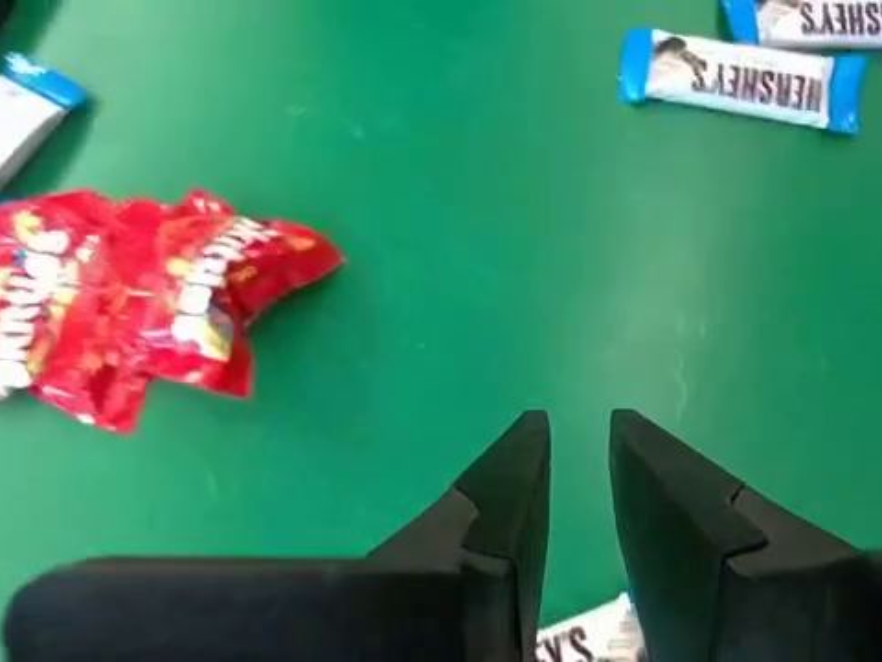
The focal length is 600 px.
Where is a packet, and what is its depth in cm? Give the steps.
Pixel: (781, 85)
Edge pixels: (622, 64), (859, 95)
Span in pixels = sqrt((859 - 622)**2 + (95 - 64)**2) = 239 px
Physical span ~ 9.4 cm
Distance from the camera = focal length * physical span / span in pixels = 600 * 9.4 / 239 = 23.6 cm
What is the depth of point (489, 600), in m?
0.042
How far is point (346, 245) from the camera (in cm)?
22.5
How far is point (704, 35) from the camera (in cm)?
24.4
